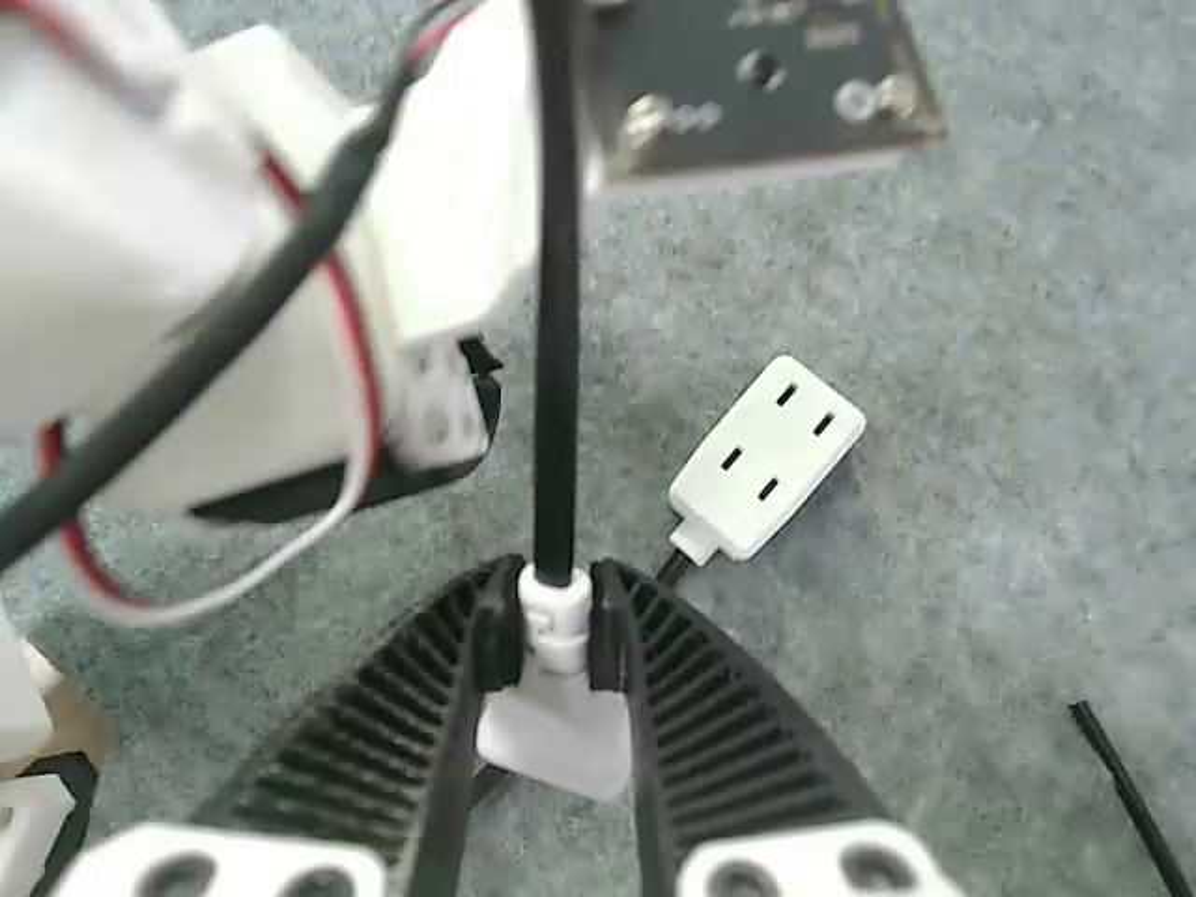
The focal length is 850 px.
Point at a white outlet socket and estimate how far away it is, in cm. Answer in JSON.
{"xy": [767, 460], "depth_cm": 22.4}
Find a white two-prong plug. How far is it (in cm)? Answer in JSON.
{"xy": [555, 722], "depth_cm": 14.1}
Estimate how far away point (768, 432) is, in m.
0.227
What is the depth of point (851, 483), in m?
0.247
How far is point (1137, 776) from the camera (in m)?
0.216
